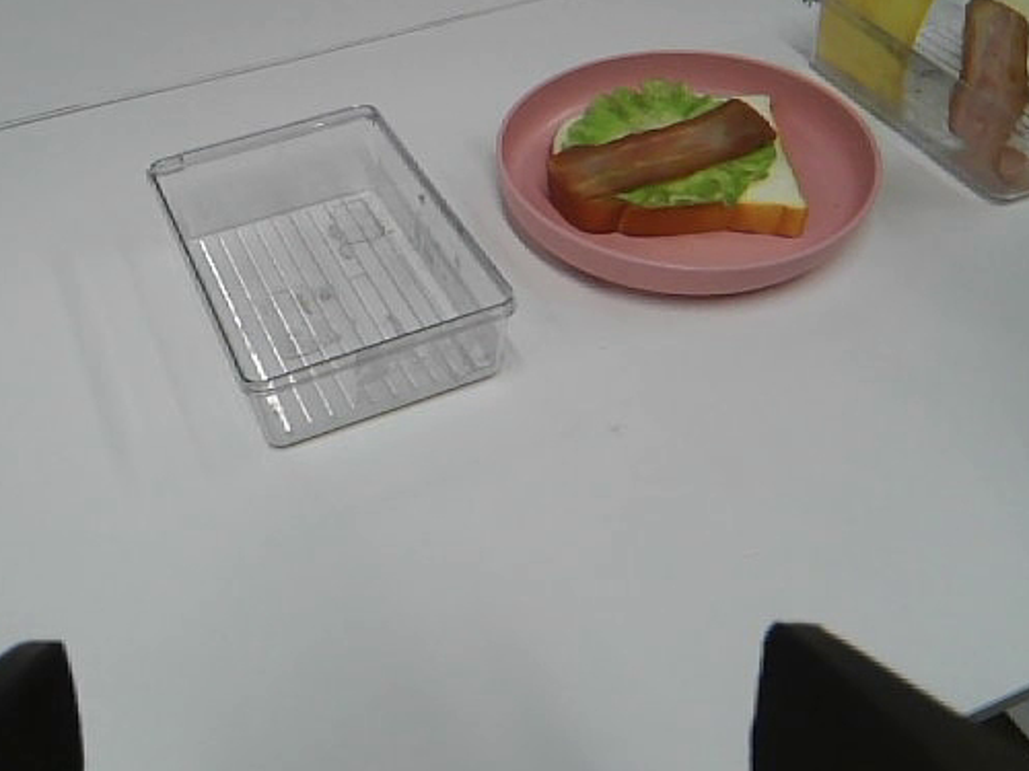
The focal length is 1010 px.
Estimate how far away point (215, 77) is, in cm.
70.1
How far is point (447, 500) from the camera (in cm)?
45.3
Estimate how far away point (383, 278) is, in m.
0.555
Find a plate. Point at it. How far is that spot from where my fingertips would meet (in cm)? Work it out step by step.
Where the fingertips would meet: pixel (409, 702), depth ≈ 12.1 cm
Plate: pixel (832, 151), depth ≈ 58.4 cm
Ahead = object depth - fingertip depth = 58.4 - 12.1 = 46.3 cm
Right of the fingertips ≈ 24.1 cm
Down from the fingertips ≈ -19.4 cm
Distance = √(ahead² + right² + down²) = √(46.3² + 24.1² + (-19.4)²) = 55.7 cm
